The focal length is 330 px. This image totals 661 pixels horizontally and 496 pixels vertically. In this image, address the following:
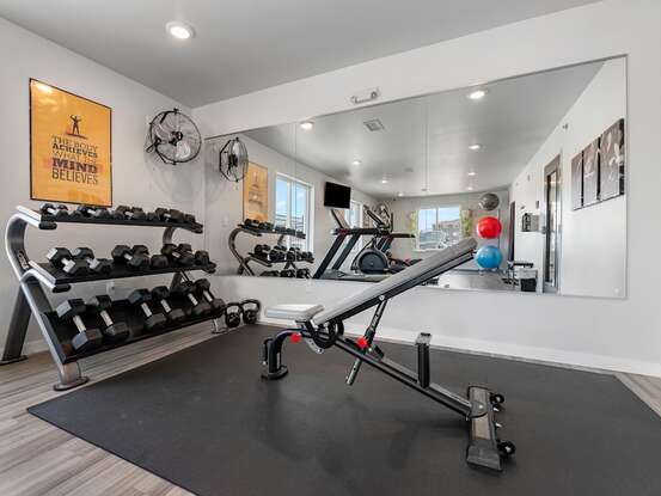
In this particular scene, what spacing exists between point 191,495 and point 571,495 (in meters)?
1.43

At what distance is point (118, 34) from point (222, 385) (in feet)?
10.2

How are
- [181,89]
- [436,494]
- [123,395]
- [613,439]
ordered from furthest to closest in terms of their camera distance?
[181,89]
[123,395]
[613,439]
[436,494]

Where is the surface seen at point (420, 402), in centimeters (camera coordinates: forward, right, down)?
(201, 54, 93)

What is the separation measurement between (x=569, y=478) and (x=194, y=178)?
4458 millimetres

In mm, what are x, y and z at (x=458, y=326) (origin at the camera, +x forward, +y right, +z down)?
(3054, 1160, 720)

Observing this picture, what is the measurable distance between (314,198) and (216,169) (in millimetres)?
1478

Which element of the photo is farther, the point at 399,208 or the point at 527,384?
the point at 399,208

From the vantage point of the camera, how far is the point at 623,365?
2.54 meters

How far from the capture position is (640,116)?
249cm

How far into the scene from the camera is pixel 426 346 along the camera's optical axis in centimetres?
175

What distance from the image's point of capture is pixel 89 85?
3.14 meters

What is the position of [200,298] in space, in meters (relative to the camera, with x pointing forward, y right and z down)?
(3.25, -1.33, 0.51)

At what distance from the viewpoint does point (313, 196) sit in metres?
3.98

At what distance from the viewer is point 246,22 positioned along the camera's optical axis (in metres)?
2.70

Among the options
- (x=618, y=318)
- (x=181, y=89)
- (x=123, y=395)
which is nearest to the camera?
(x=123, y=395)

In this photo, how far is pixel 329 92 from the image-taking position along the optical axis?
357 cm

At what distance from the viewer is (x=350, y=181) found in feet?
12.7

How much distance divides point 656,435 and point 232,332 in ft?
10.6

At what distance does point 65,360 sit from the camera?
2.07 metres

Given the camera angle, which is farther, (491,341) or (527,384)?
(491,341)

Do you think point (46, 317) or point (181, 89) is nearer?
point (46, 317)

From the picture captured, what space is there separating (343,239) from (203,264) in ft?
5.04
